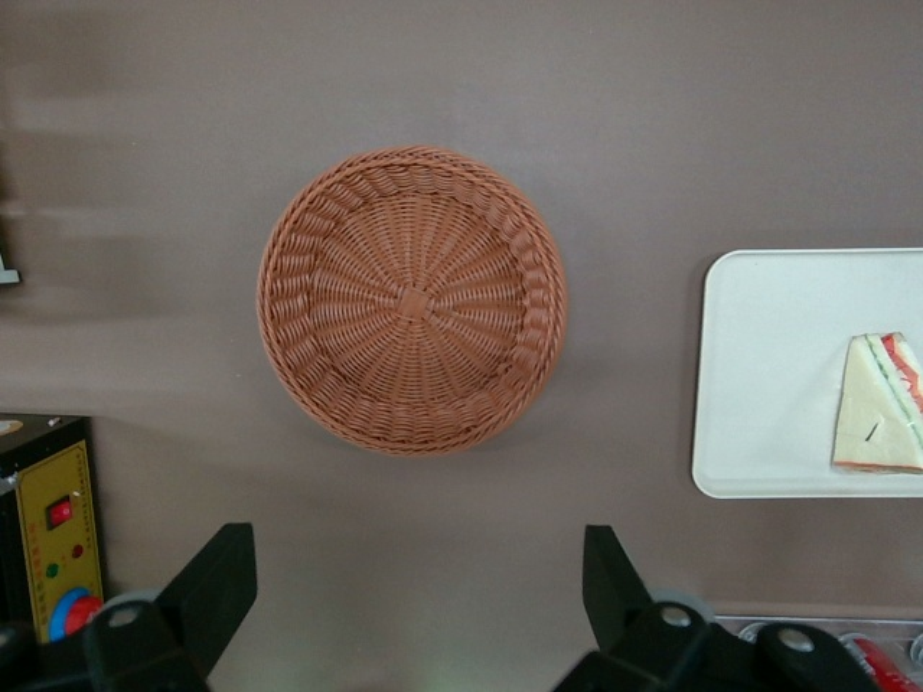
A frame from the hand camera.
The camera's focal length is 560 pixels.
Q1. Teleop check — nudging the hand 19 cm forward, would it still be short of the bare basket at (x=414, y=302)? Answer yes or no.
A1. Yes.

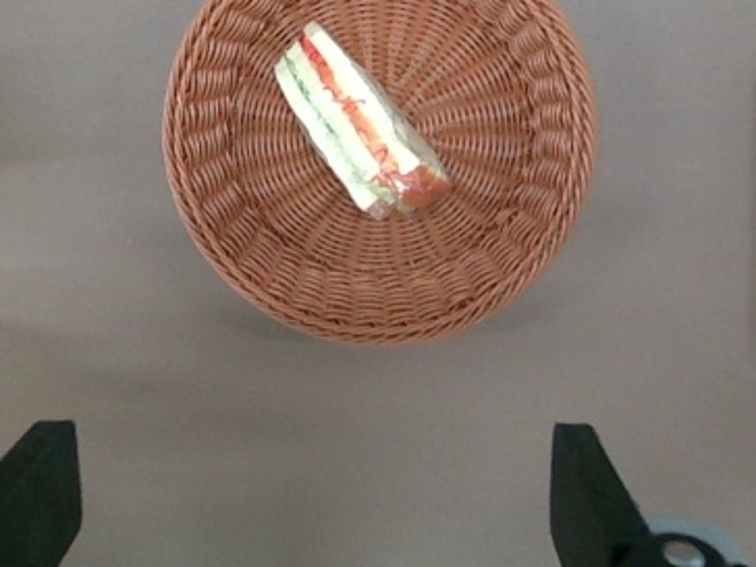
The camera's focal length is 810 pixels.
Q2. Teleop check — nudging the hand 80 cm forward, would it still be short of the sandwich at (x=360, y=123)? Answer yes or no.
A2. No.

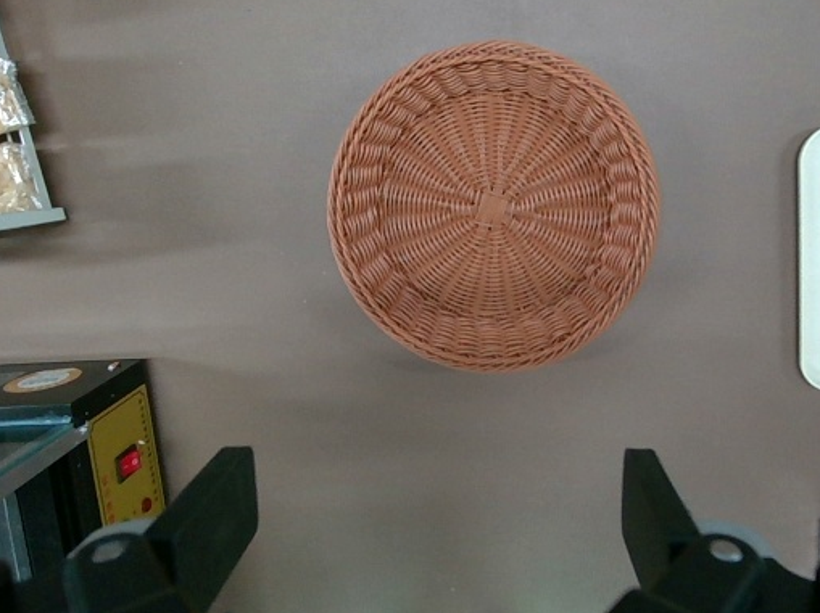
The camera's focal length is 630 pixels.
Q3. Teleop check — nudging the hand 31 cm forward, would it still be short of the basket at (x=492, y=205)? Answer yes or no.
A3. Yes.

